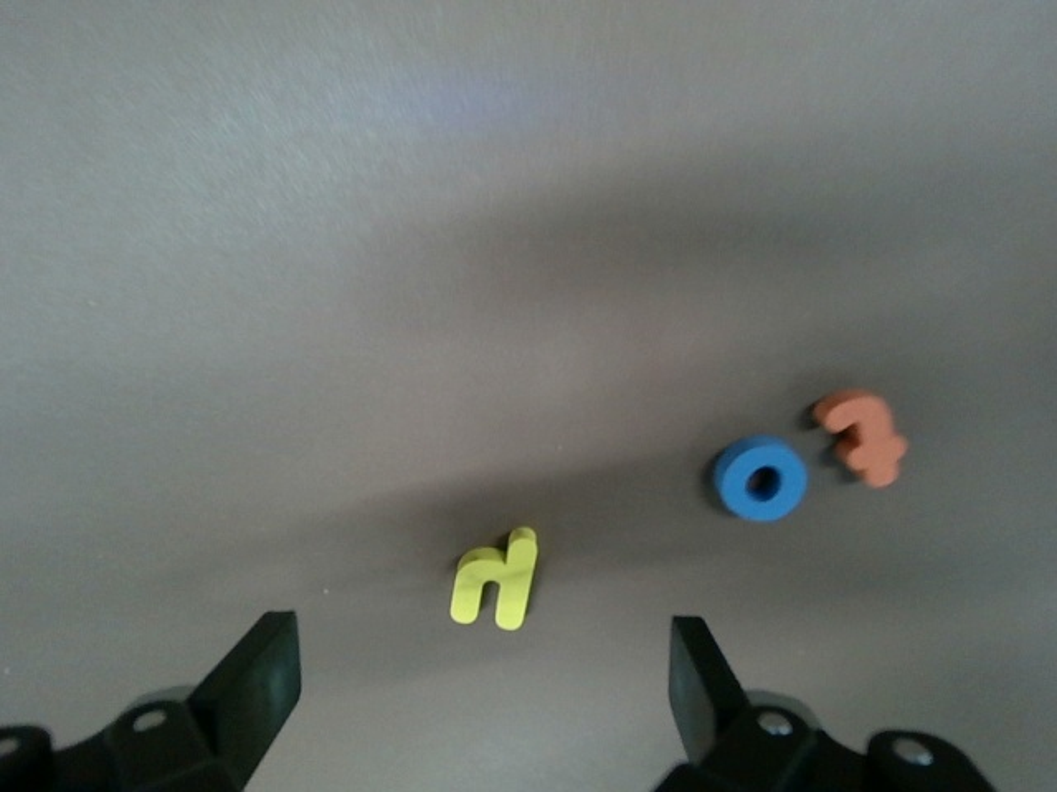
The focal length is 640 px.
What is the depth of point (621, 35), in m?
0.157
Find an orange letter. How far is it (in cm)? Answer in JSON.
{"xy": [871, 449], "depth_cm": 18.4}
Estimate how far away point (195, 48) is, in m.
0.158
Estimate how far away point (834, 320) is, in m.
0.180
